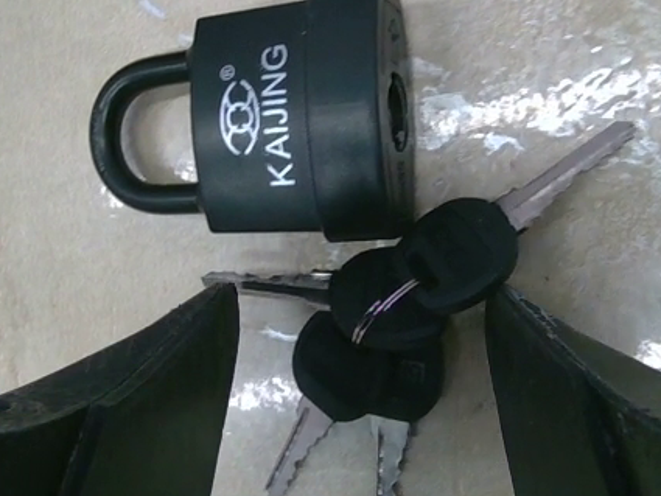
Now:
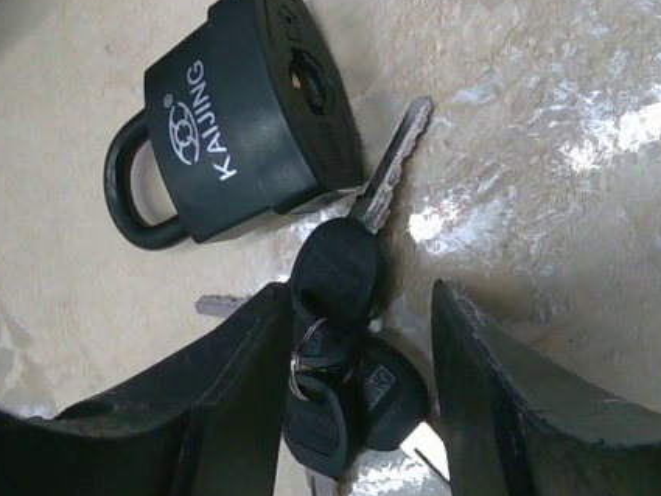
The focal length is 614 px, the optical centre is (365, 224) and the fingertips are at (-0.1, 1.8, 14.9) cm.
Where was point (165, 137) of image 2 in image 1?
[213, 112]
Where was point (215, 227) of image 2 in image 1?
[246, 225]
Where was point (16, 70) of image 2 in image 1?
out of view
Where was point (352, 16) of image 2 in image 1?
[440, 4]
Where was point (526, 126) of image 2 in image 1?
[598, 171]
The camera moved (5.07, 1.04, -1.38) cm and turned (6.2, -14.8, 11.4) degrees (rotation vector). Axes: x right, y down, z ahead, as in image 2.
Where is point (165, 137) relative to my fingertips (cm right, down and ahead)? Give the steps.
Match in image 1: (213, 112)
Lens distortion: small
Corrected for the turn = (213, 112) rotated by (-6.2, 14.8, -11.4) degrees = (363, 197)
Disparity in x = 363 - 165 = 198 px
Pixels from centre = 363 - 365 = -2 px
Depth = (focal length * move right - pixels from centre * move ahead) / disparity = (614 * 5.07 - (-2) * (-1.38)) / 198 = (3112.98 - 2.76) / 198 = 3110.22 / 198 = 15.7 cm
Right of the camera = (x - centre x) * depth / focal length = (165 - 365) * 15.7 / 614 = -5.1 cm
Down from the camera = (y - centre y) * depth / focal length = (137 - 224) * 15.7 / 614 = -2.2 cm
Offset = (right, down, depth) - fingertips = (-5.1, -2.2, 15.7) - (-0.1, 1.8, 14.9) = (-5.0, -4.0, 0.8) cm
Between the fingers? no
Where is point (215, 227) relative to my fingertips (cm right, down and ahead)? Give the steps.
Match in image 1: (246, 225)
Lens distortion: small
Corrected for the turn = (246, 225) rotated by (-6.2, 14.8, -11.4) degrees = (414, 299)
Disparity in x = 414 - 215 = 199 px
Pixels from centre = 414 - 365 = 49 px
Depth = (focal length * move right - pixels from centre * move ahead) / disparity = (614 * 5.07 - 49 * (-1.38)) / 199 = (3112.98 - (-67.62)) / 199 = 3180.6 / 199 = 16.0 cm
Right of the camera = (x - centre x) * depth / focal length = (215 - 365) * 16.0 / 614 = -3.9 cm
Down from the camera = (y - centre y) * depth / focal length = (227 - 224) * 16.0 / 614 = 0.1 cm
Offset = (right, down, depth) - fingertips = (-3.9, 0.1, 16.0) - (-0.1, 1.8, 14.9) = (-3.8, -1.7, 1.1) cm
Between the fingers? no
